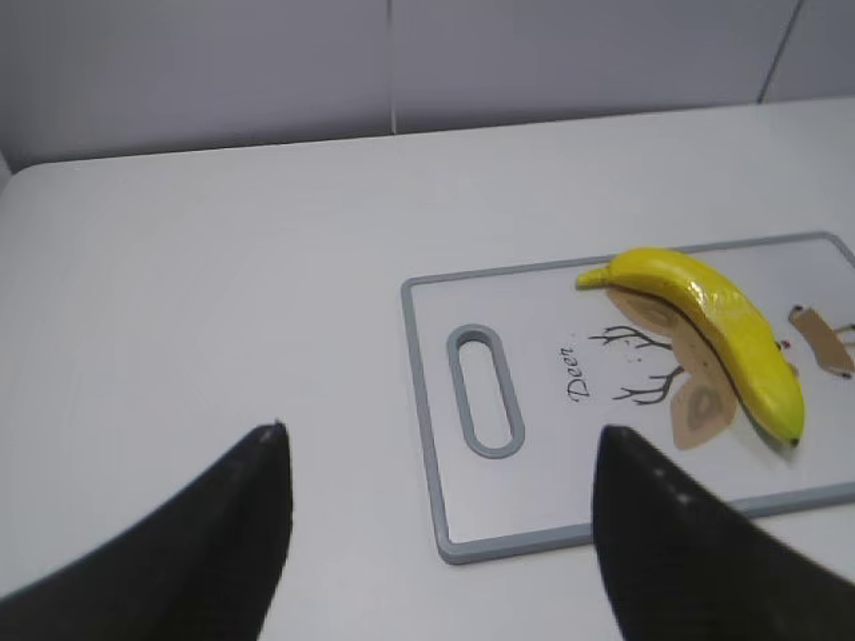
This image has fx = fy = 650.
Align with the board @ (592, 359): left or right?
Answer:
right
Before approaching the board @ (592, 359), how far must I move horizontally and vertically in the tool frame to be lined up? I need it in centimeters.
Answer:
right: 11.2 centimeters, down: 13.2 centimeters
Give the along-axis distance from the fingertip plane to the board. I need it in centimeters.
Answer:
32.8 centimeters
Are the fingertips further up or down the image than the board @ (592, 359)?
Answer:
down
